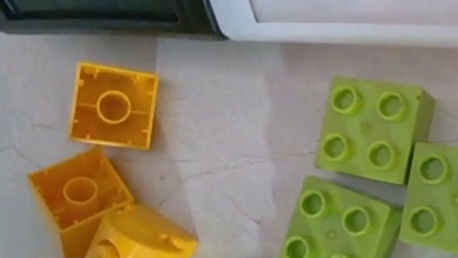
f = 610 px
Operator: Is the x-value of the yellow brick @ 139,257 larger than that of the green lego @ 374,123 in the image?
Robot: no
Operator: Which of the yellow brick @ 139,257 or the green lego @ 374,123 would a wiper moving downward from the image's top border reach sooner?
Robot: the green lego
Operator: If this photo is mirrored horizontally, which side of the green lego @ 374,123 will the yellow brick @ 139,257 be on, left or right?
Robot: right
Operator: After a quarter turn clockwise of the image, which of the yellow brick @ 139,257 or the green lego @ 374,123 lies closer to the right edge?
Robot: the green lego
